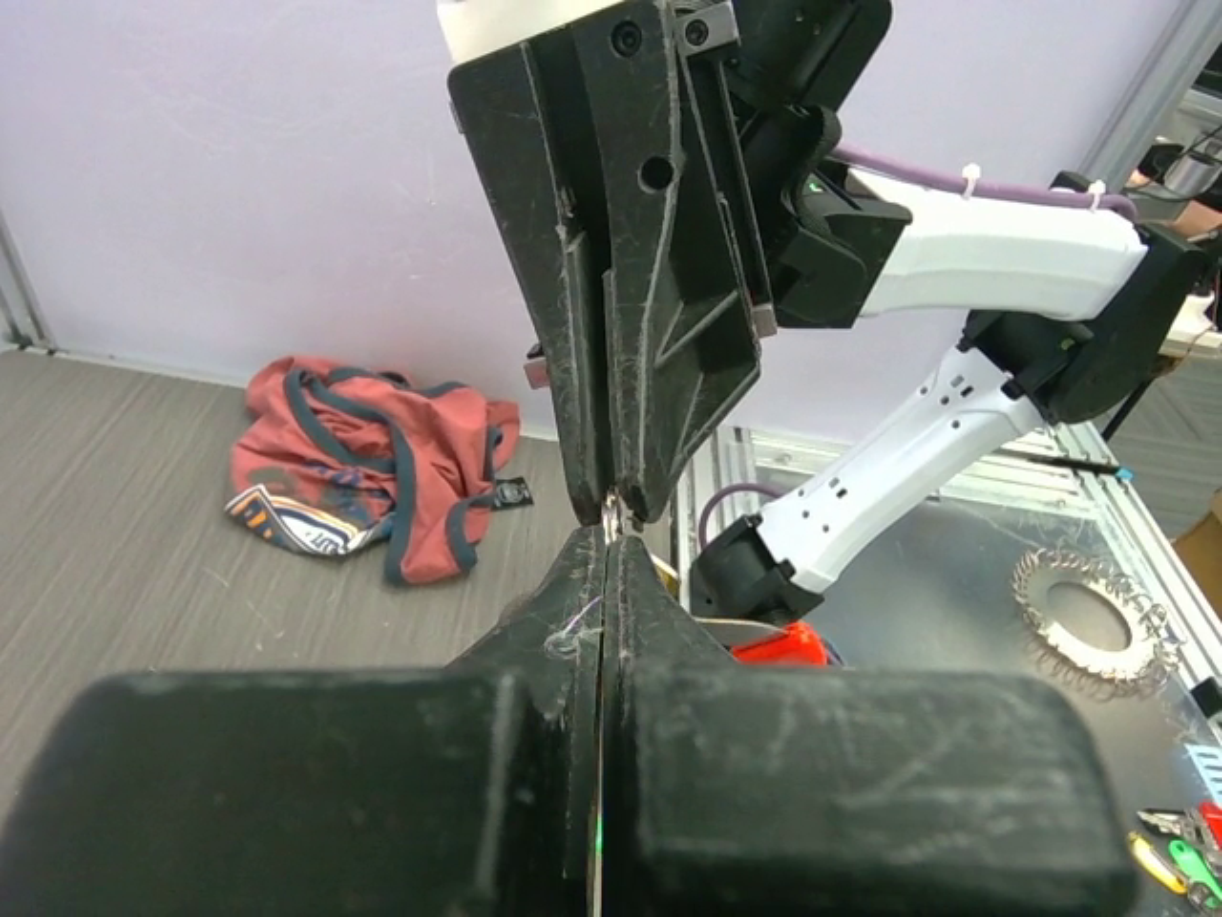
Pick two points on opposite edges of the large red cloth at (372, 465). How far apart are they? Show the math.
Actual span ≈ 23.2 cm
Opposite edges: (249, 428), (492, 502)
Apparent span = √((492 - 249)² + (502 - 428)²) = 254 px
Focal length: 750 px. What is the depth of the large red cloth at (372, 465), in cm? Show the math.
Distance from the camera = focal length × actual span / apparent span = 750 × 23.2 / 254 = 68.5 cm
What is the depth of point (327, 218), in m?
0.717
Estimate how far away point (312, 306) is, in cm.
78.3
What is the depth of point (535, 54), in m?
0.180
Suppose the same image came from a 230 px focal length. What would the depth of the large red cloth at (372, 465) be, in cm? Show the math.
Distance from the camera = focal length × actual span / apparent span = 230 × 23.2 / 254 = 21.0 cm
